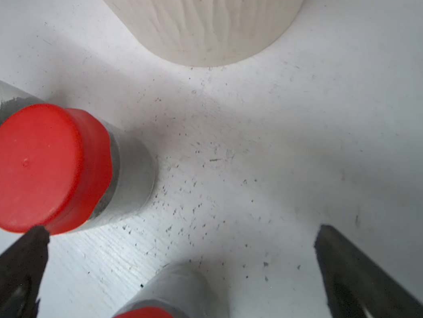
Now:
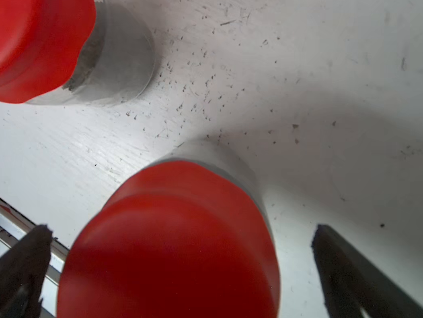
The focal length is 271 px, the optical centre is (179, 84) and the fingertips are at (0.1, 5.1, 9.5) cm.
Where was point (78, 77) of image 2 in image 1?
[92, 218]
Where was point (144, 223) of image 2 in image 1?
out of view
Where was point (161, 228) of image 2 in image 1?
out of view
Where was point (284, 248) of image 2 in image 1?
out of view
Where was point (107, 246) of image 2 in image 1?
out of view
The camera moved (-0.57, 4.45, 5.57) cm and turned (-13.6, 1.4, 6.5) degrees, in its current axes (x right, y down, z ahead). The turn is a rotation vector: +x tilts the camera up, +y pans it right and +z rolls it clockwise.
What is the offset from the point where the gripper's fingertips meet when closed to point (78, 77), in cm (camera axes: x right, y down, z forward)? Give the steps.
In image 1: (92, 218)
Lens distortion: small, but non-square pixels can throw off triangulation
Estimated depth ~ 12.3 cm
Right of the camera = (x - centre x) * depth / focal length = (78 - 179) * 12.3 / 271 = -4.6 cm
Down from the camera = (y - centre y) * depth / focal length = (77 - 84) * 12.3 / 271 = -0.3 cm
From the fingertips = (right, down, depth) - fingertips = (-4.6, -0.3, 12.3) - (0.1, 5.1, 9.5) = (-4.7, -5.4, 2.8) cm
Would closing now pinch that exact spot? no
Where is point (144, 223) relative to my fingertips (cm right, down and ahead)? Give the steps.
In image 1: out of view, so can't triangulate
Estimated depth ~ 7.7 cm
Right of the camera ~ -1.0 cm
Down from the camera ~ 3.7 cm
From the fingertips = (right, down, depth) - fingertips = (-1.0, 3.7, 7.7) - (0.1, 5.1, 9.5) = (-1.1, -1.4, -1.8) cm
Would closing now pinch that exact spot? no
